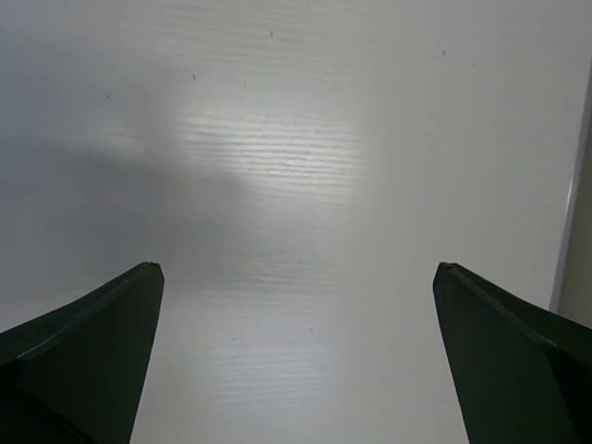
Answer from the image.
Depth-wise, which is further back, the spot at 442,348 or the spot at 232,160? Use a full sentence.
Looking at the spot at 442,348 and the spot at 232,160, the one further back is the spot at 442,348.
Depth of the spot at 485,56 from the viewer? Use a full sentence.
The z-distance from the camera to the spot at 485,56 is 33.7 centimetres.
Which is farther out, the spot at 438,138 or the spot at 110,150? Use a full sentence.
Between the spot at 438,138 and the spot at 110,150, the object deeper in the scene is the spot at 438,138.
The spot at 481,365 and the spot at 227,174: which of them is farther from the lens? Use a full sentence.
Of the spot at 481,365 and the spot at 227,174, the more remote from the camera is the spot at 227,174.
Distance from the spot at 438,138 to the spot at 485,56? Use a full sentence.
The vector from the spot at 485,56 to the spot at 438,138 has a length of 6.7 centimetres.
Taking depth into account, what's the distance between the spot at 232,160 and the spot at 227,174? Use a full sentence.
The distance separating the spot at 232,160 and the spot at 227,174 is roughly 0.9 centimetres.
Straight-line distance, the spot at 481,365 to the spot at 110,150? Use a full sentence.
The straight-line distance between the spot at 481,365 and the spot at 110,150 is 23.9 centimetres.
